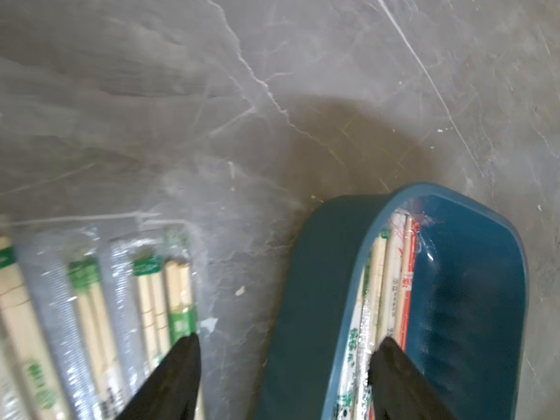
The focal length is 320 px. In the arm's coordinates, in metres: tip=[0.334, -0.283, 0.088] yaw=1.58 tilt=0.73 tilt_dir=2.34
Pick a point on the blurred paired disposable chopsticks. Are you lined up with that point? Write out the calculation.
Blurred paired disposable chopsticks: pixel (19, 317)
Spot straight below the gripper: (197, 284)
Offset right in the image ≈ -0.069 m
Offset up in the image ≈ 0.001 m
Image right, in the arm's axes = (cos(yaw), sin(yaw)) = (cos(1.58), sin(1.58)) = (-0.009, 1.000)
Image up, in the arm's axes = (-sin(yaw), cos(yaw)) = (-1.000, -0.009)
Move = offset right · image right + offset up · image up = -0.069 · (-0.009, 1.000) + 0.001 · (-1.000, -0.009) = (0.000, -0.069) m
Goal = tip + move = (0.334, -0.283) + (0.000, -0.069) = (0.334, -0.352) m
Length of the move = √(0.000² + (-0.069)²) = 0.069 m
Lined up (within 0.02 m)? 0.069 ≥ 0.02, so no
